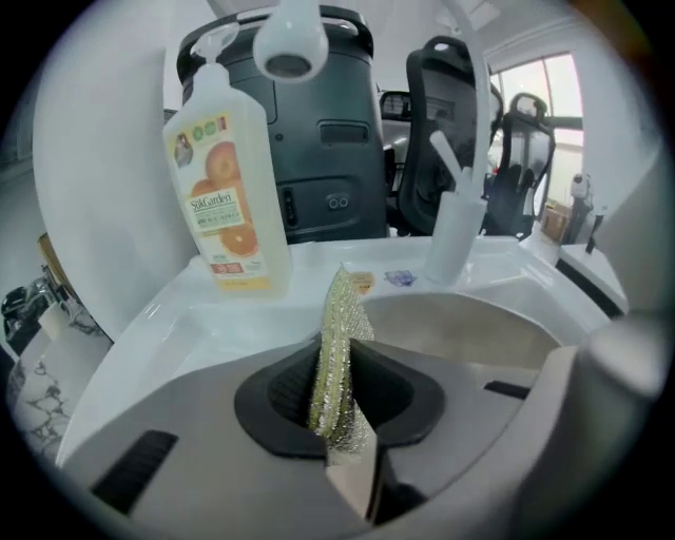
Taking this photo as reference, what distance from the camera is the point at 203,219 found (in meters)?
0.13

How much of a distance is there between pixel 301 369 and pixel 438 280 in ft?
0.66

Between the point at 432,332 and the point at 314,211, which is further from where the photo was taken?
the point at 314,211

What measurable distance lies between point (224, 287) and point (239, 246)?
69mm

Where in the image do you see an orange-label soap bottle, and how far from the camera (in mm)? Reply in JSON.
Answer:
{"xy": [228, 199], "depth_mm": 120}

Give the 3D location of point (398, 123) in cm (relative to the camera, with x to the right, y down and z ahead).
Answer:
(41.7, -94.6, 80.9)

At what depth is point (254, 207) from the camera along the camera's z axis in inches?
5.28

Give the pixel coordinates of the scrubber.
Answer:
(344, 315)

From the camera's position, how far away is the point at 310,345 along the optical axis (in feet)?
0.30

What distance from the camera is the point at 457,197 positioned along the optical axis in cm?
14.4

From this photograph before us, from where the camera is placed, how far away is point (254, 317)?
0.18m

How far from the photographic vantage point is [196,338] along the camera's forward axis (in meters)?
0.17

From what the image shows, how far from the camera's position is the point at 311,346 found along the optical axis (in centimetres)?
9.1

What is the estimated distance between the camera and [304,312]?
186mm

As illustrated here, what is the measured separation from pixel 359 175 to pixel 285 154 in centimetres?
17.7

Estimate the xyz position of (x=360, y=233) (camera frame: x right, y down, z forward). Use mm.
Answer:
(68, -89, 435)

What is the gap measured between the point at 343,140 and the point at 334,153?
3.6cm

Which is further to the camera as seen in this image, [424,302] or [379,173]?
[379,173]

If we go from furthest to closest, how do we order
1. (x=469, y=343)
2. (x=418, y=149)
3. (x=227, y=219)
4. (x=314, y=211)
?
(x=418, y=149) → (x=314, y=211) → (x=469, y=343) → (x=227, y=219)
